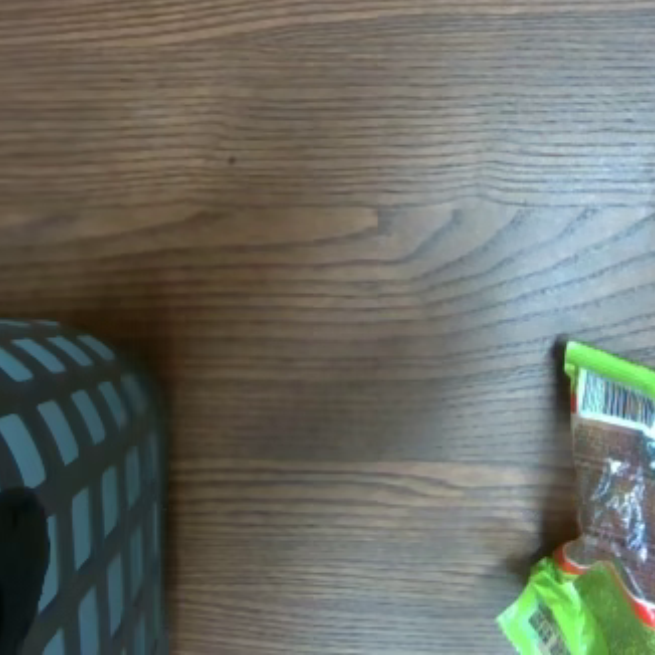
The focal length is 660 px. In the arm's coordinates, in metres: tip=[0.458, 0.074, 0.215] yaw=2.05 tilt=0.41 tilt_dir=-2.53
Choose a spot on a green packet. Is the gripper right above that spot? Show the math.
Green packet: at (629, 593)
Where the gripper would land: (405, 343)
Error right in the image ≈ 0.095 m
Error up in the image ≈ -0.095 m
Image right, in the arm's axes = (cos(yaw), sin(yaw)) = (cos(2.05), sin(2.05)) = (-0.461, 0.887)
Image up, in the arm's axes = (-sin(yaw), cos(yaw)) = (-0.887, -0.461)
Move = error right × image right + error up × image up = 0.095 × (-0.461, 0.887) + (-0.095) × (-0.887, -0.461) = (0.040, 0.128) m
Target = tip + move = (0.458, 0.074) + (0.040, 0.128) = (0.498, 0.202) m
Length of the move = √(0.040² + 0.128²) = 0.134 m
Lined up (within 0.02 m)? 0.134 ≥ 0.02, so no
